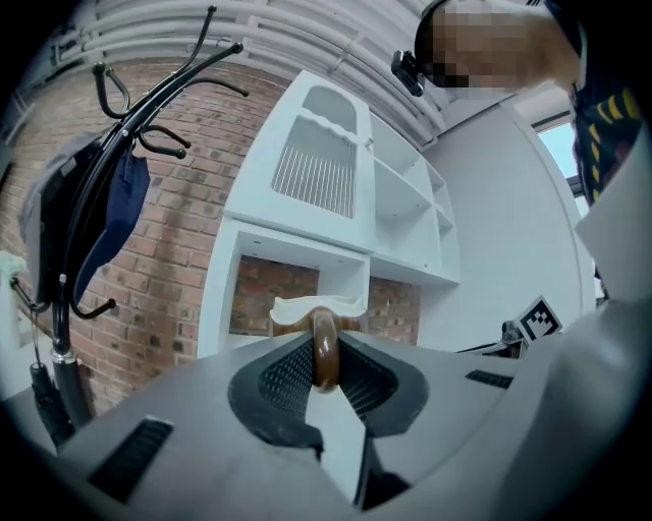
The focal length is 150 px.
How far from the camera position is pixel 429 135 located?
99.7cm

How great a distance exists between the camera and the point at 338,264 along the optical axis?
38.1cm

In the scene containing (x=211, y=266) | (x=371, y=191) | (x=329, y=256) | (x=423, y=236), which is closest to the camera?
(x=211, y=266)

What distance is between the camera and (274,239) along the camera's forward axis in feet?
0.820

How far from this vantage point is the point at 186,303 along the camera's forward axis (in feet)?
1.247

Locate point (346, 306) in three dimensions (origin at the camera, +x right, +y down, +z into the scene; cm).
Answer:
(1.9, 4.4, 13.3)

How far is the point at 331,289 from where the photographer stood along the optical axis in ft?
1.409

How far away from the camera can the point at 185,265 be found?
396 millimetres

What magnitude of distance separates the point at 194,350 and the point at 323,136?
0.742 meters

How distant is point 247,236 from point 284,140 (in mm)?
213

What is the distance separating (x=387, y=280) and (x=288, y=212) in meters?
0.745

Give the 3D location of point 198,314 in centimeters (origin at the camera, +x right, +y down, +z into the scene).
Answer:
(-40.7, 18.4, 39.1)

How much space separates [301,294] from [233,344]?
12.00 inches

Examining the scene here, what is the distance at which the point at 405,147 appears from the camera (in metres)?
0.628

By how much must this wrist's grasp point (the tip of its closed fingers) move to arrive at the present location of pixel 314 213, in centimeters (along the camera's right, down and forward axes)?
(-2.8, -13.5, 16.3)

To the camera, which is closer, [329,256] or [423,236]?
[329,256]

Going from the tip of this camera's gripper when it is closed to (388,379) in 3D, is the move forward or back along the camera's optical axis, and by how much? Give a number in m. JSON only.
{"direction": "back", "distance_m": 0.056}

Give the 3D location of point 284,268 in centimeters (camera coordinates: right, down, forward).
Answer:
(-15.2, 4.0, 56.1)

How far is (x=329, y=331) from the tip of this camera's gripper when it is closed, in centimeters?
1.2

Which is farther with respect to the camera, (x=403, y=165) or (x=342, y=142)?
(x=403, y=165)

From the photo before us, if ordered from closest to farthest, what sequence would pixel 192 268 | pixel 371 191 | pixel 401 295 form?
pixel 371 191, pixel 192 268, pixel 401 295

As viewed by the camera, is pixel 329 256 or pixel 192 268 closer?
pixel 329 256

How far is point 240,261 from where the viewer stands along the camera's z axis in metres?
0.487

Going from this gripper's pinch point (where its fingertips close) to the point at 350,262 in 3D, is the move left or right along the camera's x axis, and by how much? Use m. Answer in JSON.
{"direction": "right", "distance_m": 0.049}

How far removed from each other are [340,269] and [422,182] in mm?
651

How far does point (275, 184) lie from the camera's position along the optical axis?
25.3 cm

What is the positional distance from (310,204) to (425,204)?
592mm
